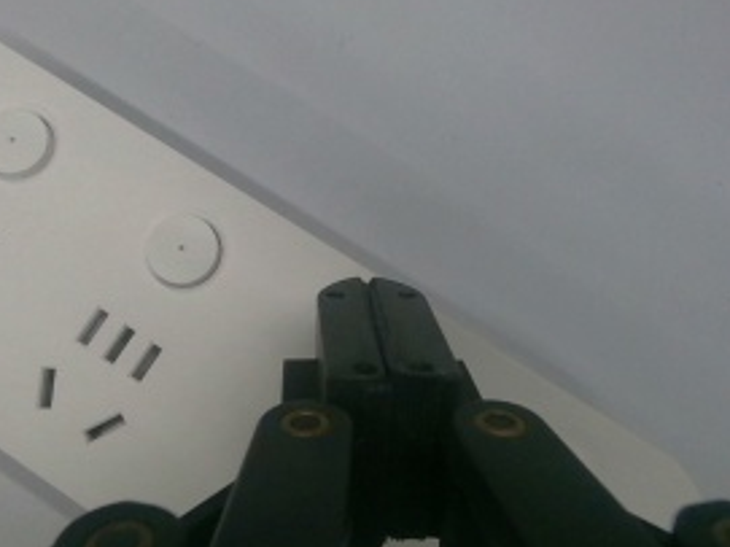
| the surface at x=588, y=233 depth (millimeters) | 157 |
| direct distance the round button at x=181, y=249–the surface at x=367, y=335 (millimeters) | 49 |
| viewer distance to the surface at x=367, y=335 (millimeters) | 81 |
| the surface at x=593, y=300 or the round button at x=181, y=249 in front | round button at x=181, y=249 |
